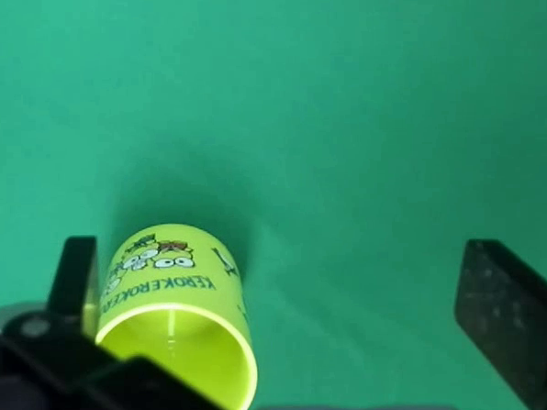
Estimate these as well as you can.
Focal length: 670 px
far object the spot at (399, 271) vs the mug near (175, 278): The spot at (399, 271)
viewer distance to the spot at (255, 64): 37.4 cm
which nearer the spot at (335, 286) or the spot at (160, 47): The spot at (160, 47)
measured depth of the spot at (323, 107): 38.8 cm
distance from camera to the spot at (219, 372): 38.3 cm
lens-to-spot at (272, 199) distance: 40.4 cm
